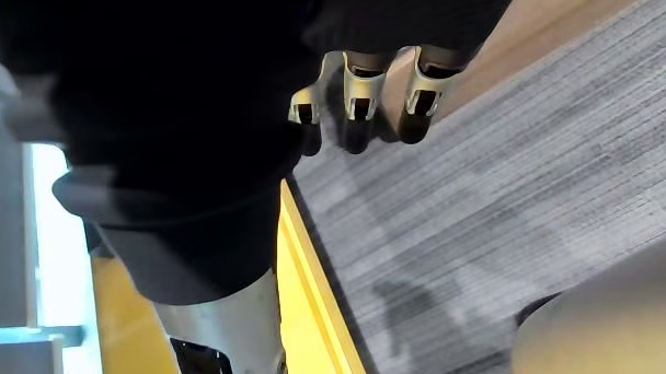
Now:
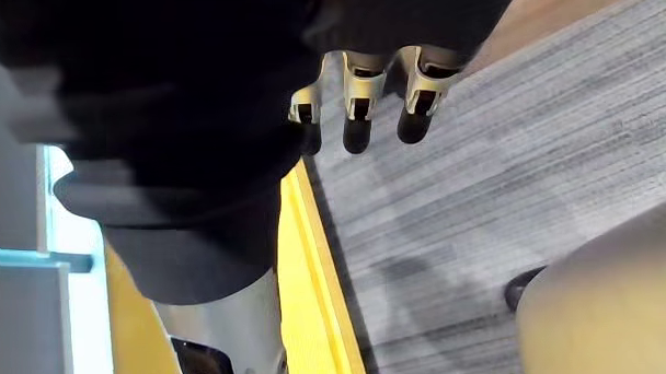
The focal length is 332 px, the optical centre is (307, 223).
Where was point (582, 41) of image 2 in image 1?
[548, 75]
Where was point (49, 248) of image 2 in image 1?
[40, 323]
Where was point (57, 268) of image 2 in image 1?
[50, 341]
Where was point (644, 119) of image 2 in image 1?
[621, 140]
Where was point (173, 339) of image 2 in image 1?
on the gripper
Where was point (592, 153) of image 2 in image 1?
[576, 177]
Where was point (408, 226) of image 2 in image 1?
[408, 264]
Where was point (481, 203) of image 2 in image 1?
[478, 235]
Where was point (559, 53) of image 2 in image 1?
[528, 88]
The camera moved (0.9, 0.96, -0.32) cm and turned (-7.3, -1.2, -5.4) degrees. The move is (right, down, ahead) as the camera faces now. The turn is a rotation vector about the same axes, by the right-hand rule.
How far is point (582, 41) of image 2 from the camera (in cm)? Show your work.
Same point in image 1: (548, 75)
Lens distortion: small
With the camera's turn undone = (548, 75) rotated by (7.3, 1.2, 5.4) degrees = (591, 44)
Shift in x = 591 - 582 = 9 px, too small to triangulate
Estimated depth ≈ 54.7 cm
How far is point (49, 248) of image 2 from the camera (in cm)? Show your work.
Same point in image 1: (40, 323)
Lens distortion: small
With the camera's turn undone = (40, 323) rotated by (7.3, 1.2, 5.4) degrees = (52, 253)
Shift in y = 253 - 248 = 5 px, too small to triangulate
Estimated depth ≈ 91.2 cm
